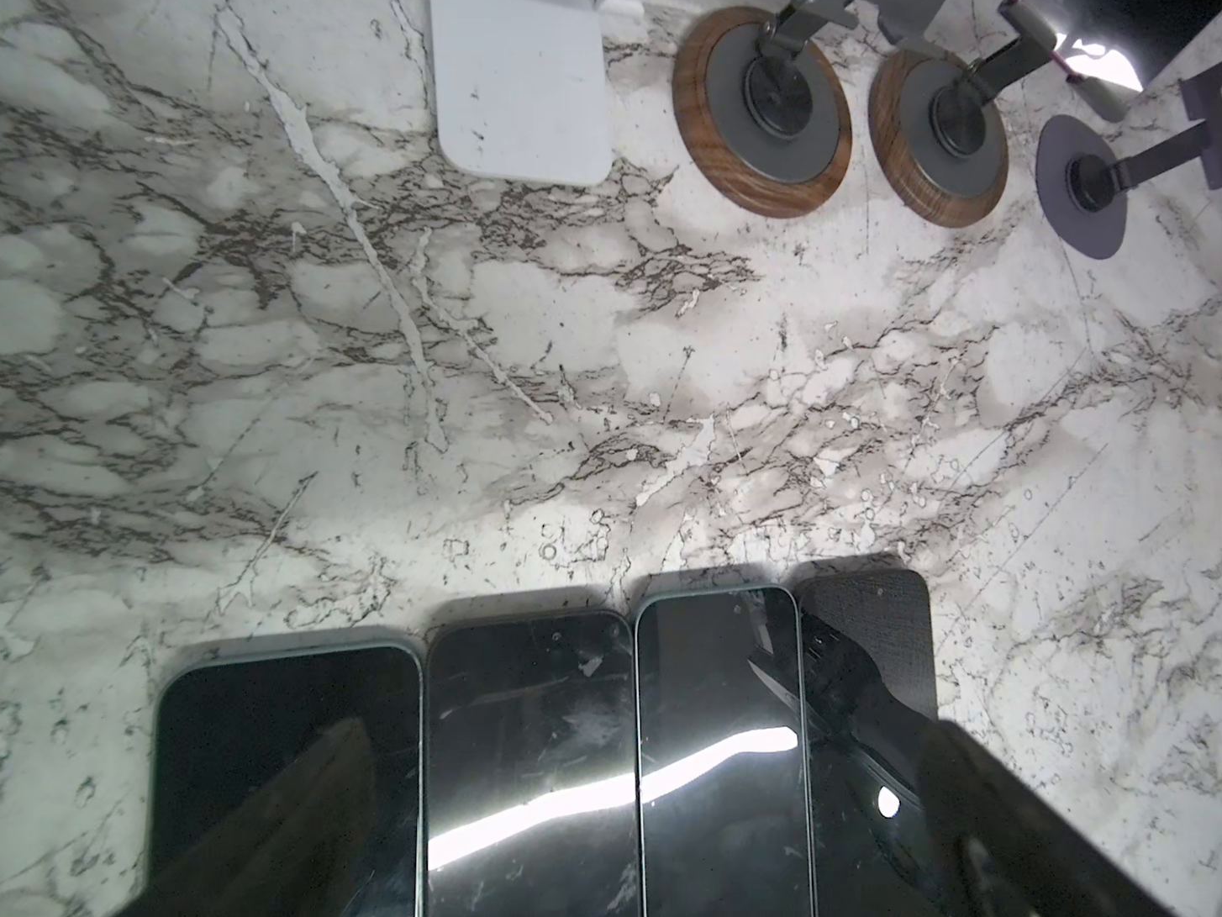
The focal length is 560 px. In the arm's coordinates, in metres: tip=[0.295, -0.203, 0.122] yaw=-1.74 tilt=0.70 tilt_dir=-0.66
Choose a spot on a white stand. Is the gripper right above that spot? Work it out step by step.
White stand: at (520, 71)
Spot straight below the gripper: (520, 633)
Offset right in the image ≈ -0.005 m
Offset up in the image ≈ 0.197 m
Image right, in the arm's axes = (cos(yaw), sin(yaw)) = (cos(-1.74), sin(-1.74)) = (-0.168, -0.986)
Image up, in the arm's axes = (-sin(yaw), cos(yaw)) = (0.986, -0.168)
Move = offset right × image right + offset up × image up = -0.005 × (-0.168, -0.986) + 0.197 × (0.986, -0.168) = (0.195, -0.028) m
Target = tip + move = (0.295, -0.203) + (0.195, -0.028) = (0.490, -0.231) m
Distance to move = √(0.195² + (-0.028)²) = 0.197 m
Lined up (within 0.02 m)? 0.197 ≥ 0.02, so no
